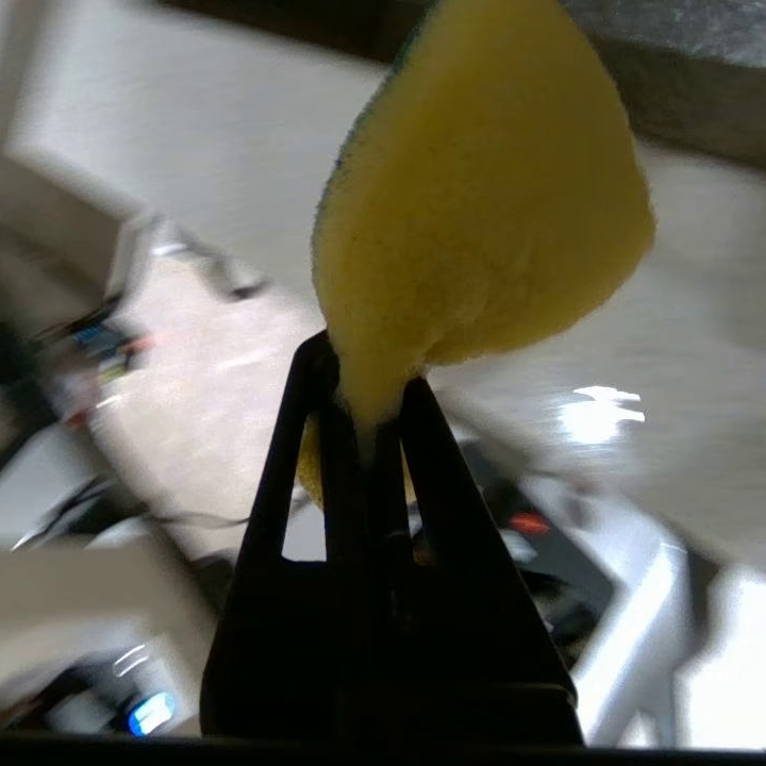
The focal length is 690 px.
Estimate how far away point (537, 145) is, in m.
0.119
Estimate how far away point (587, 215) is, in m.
0.128
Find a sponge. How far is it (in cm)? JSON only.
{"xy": [485, 219], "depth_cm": 11.6}
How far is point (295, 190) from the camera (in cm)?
32.0
